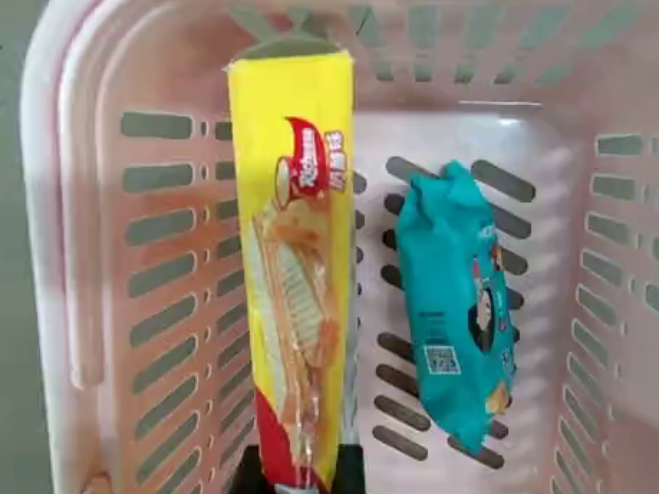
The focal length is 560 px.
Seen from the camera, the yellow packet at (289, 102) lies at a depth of 4.9 inches.
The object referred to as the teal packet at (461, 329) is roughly 4.8 inches long.
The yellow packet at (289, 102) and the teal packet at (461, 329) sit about 5.7 inches from each other.
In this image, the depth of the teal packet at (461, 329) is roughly 9.4 inches.
